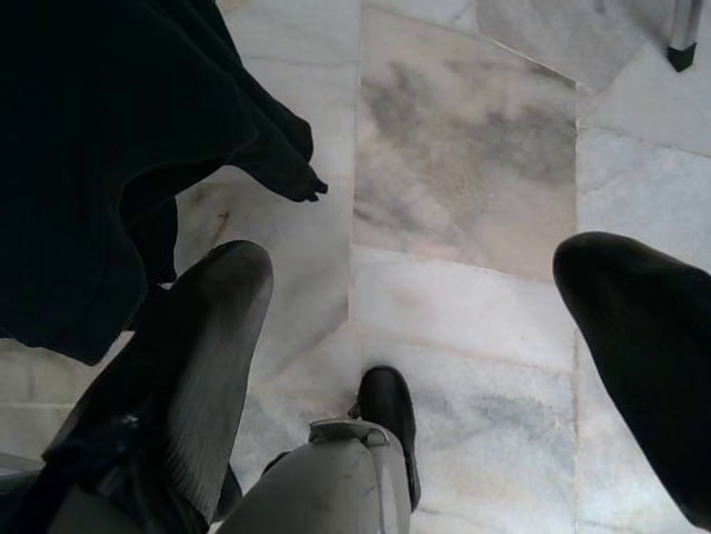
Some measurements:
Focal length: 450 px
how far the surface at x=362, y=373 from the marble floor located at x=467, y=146 35.1cm
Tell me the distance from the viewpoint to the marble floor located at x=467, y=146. 64.3cm
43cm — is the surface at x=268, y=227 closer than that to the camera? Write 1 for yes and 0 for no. 0
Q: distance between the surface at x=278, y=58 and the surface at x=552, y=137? 42.2cm
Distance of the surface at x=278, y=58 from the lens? 69.2cm
